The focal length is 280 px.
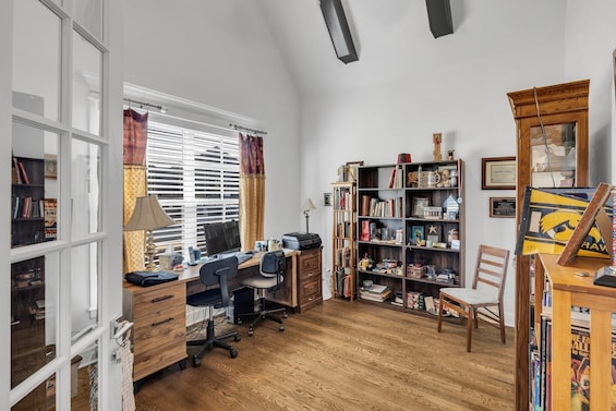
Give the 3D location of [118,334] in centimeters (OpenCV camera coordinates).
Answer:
(-67, 46, 102)

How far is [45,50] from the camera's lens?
2.42 ft

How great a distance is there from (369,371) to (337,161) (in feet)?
9.33

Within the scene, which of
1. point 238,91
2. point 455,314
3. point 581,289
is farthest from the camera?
point 238,91

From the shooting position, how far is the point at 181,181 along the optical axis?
327 cm

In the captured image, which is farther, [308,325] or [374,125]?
[374,125]

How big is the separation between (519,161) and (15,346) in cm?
216

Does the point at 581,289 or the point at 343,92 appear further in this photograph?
the point at 343,92

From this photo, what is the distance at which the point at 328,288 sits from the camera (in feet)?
14.0

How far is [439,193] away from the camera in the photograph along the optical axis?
3420 millimetres

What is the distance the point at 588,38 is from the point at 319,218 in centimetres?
335

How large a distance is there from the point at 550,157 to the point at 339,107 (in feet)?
10.2

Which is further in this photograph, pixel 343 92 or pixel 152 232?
pixel 343 92

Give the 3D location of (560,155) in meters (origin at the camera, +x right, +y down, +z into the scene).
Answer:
(1.42, -0.28, 1.54)

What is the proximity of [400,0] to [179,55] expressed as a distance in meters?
2.41

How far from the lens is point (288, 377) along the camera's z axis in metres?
2.19

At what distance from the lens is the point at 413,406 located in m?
1.84

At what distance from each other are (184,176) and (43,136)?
2.67 metres

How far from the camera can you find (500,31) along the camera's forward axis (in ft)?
9.64

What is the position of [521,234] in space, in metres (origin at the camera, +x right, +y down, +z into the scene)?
(0.79, 0.11, 1.01)

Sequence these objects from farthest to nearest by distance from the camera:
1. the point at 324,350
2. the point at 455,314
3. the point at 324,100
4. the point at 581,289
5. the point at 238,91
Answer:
the point at 324,100, the point at 238,91, the point at 455,314, the point at 324,350, the point at 581,289

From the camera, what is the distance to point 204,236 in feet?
10.4

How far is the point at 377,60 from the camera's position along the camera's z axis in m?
3.70
